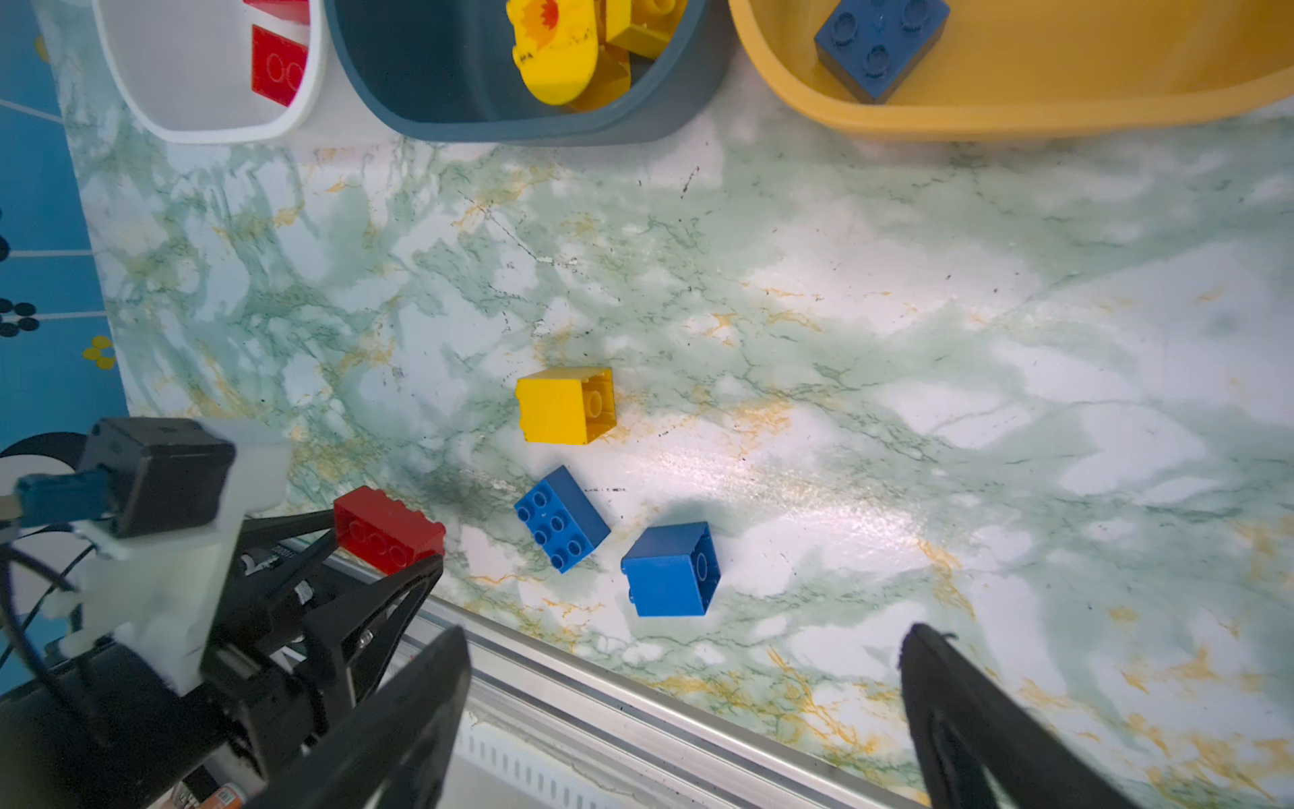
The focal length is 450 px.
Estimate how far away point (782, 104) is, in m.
0.193
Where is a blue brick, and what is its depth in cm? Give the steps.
Location: (559, 515)
Edges: (536, 486), (588, 555)
Size in the image = sqrt((588 - 536)^2 + (555 - 486)^2) = 86 px
Physical size ≈ 4.7 cm
Depth = focal length * physical size / size in the image = 450 * 4.7 / 86 = 24.6 cm
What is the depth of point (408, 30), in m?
0.204
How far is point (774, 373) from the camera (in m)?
0.219
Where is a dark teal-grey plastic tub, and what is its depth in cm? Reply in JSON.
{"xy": [424, 54], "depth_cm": 21.1}
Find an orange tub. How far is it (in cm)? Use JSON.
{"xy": [1035, 69], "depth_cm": 16.1}
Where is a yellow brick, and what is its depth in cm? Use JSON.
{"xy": [568, 397], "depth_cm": 22.4}
